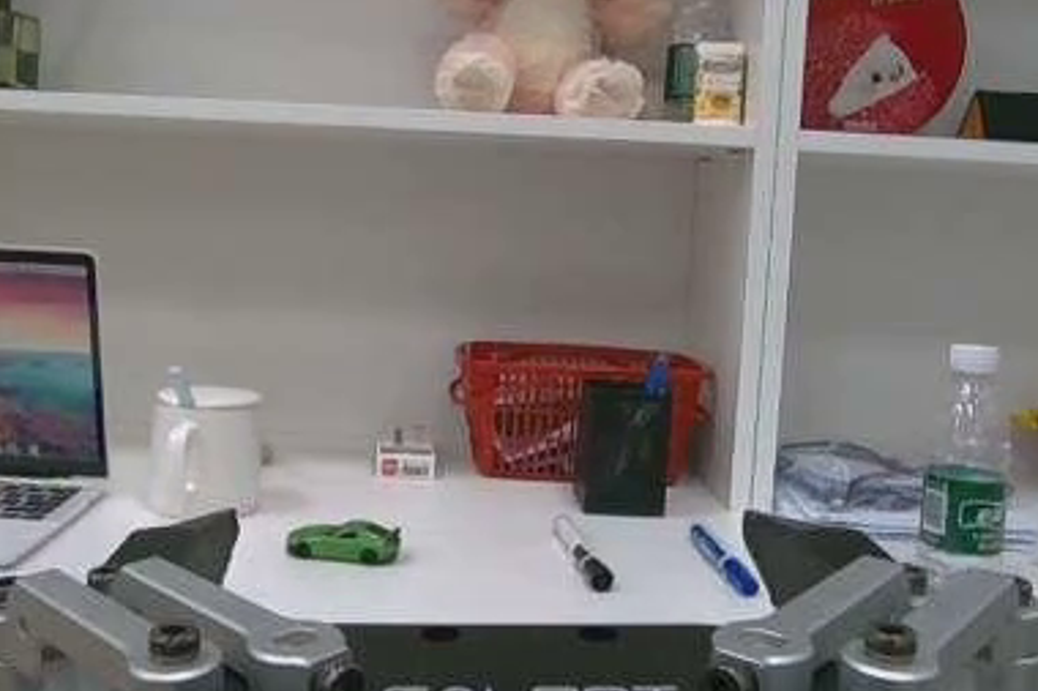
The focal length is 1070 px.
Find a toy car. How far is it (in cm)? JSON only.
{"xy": [345, 539], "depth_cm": 76.4}
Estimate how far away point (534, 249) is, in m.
1.19
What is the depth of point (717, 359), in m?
1.04
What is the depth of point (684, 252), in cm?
118.4
